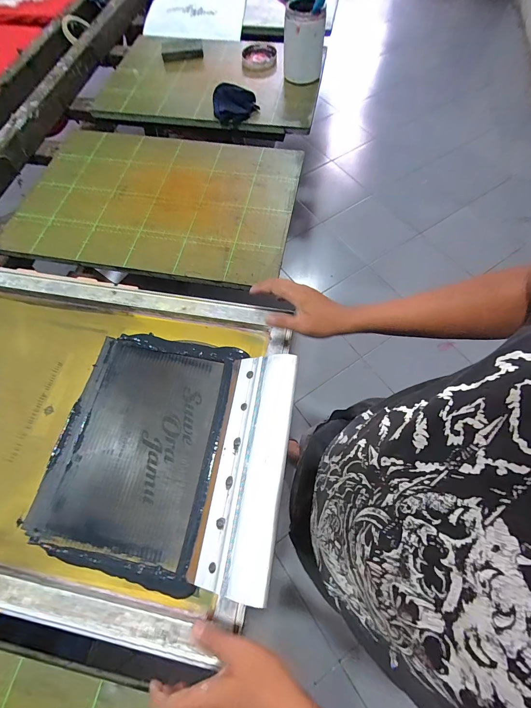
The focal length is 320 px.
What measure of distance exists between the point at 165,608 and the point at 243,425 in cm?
23.7

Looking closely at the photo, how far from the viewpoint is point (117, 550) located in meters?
0.42

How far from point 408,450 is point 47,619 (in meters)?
0.45

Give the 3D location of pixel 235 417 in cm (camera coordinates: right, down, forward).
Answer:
(-4.3, 9.2, 45.9)

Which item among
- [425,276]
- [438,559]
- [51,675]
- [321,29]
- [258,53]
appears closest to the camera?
[438,559]

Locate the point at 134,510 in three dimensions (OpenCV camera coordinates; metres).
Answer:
(-0.181, 0.216, 0.436)

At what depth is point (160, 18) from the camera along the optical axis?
1.01 m

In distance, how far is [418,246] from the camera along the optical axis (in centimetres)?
176.4

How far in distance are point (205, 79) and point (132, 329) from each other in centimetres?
78.9

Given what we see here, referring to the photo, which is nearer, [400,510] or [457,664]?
[457,664]

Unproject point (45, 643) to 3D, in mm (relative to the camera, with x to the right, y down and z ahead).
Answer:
(-277, 363, 397)

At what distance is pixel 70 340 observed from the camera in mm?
548

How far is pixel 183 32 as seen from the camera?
1.02 metres

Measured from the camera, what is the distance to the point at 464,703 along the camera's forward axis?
17.6 cm

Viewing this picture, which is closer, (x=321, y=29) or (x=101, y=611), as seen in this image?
(x=101, y=611)

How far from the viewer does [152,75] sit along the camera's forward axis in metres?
0.87

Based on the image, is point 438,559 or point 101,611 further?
point 101,611

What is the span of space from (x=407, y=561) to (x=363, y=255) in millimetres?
1858

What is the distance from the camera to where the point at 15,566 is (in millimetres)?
411

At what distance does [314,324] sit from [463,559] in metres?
0.31

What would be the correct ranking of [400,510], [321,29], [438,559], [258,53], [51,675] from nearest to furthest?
[438,559]
[400,510]
[51,675]
[321,29]
[258,53]

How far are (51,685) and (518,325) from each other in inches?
27.10

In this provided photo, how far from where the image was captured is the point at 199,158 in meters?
0.73
